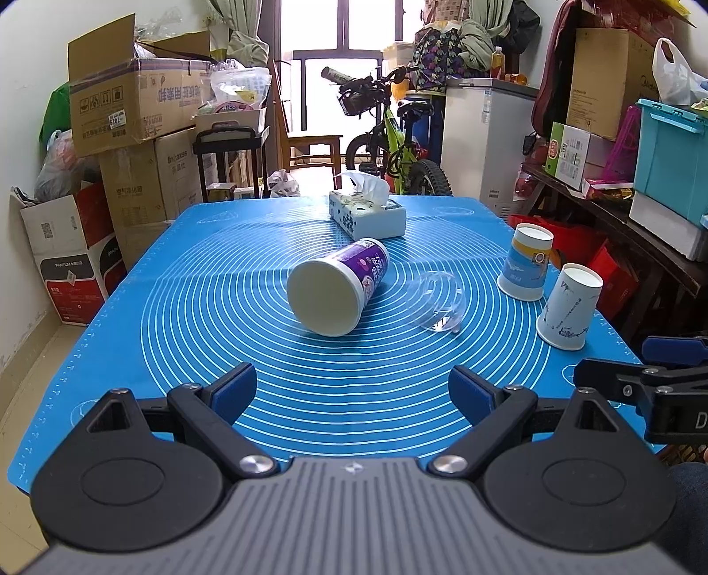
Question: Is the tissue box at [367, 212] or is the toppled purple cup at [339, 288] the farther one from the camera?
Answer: the tissue box

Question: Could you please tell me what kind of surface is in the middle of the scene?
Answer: A blue tabletop with white curved lines

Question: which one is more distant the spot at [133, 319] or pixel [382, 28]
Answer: pixel [382, 28]

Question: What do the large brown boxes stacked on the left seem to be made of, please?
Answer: Cardboard

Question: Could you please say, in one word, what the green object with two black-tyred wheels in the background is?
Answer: Bicycle

